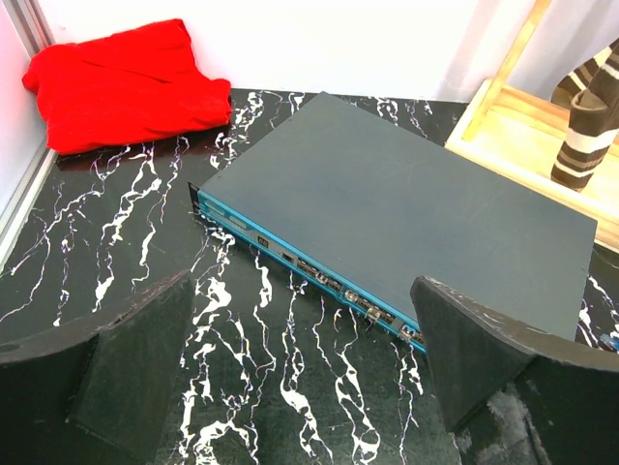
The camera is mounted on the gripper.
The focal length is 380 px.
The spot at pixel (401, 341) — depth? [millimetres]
Roughly 412 mm.
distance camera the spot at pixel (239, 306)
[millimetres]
Roughly 415 mm.
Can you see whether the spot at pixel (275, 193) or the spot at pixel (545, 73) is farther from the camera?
The spot at pixel (545, 73).
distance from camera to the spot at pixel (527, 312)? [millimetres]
Roughly 401 mm.
